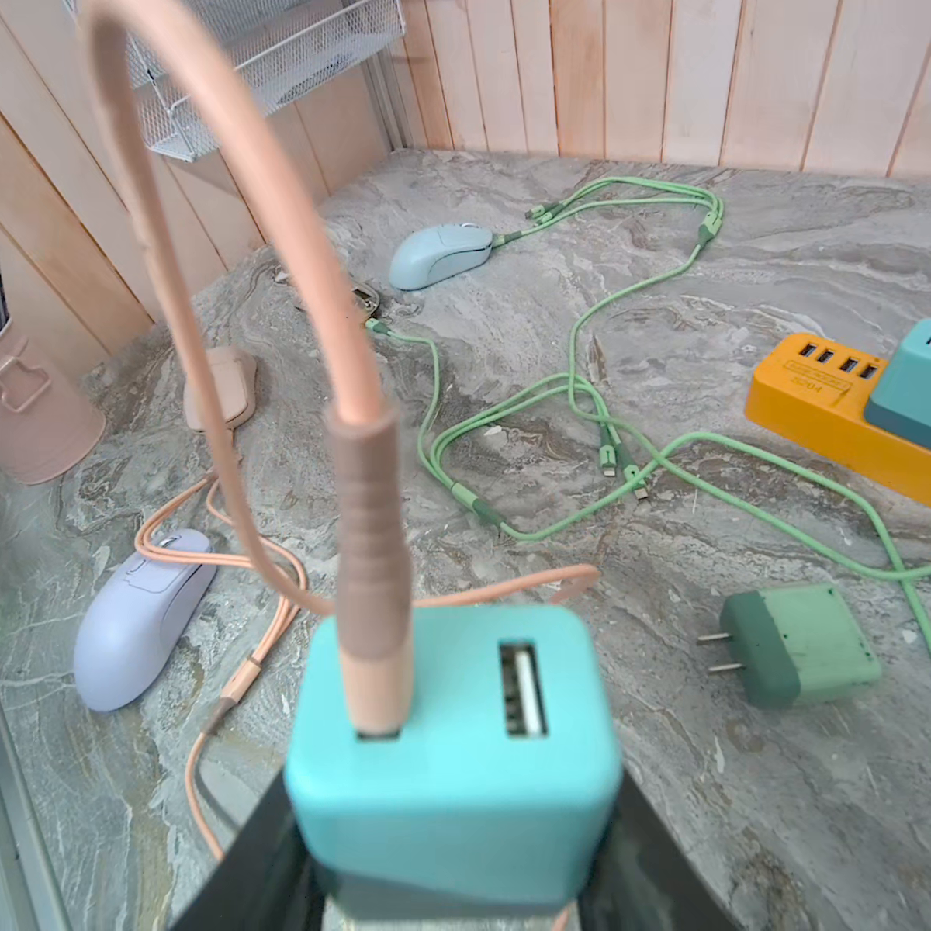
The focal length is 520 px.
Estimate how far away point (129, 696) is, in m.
0.306
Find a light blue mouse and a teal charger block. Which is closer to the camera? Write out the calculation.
Light blue mouse: pixel (436, 254), depth ~ 50.3 cm
Teal charger block: pixel (451, 819), depth ~ 6.2 cm
Compare the depths: 6.2 < 50.3
Closer to the camera: teal charger block
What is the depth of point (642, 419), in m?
0.344
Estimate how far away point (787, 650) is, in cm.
21.5
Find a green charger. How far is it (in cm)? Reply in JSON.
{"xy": [798, 645], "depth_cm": 21.5}
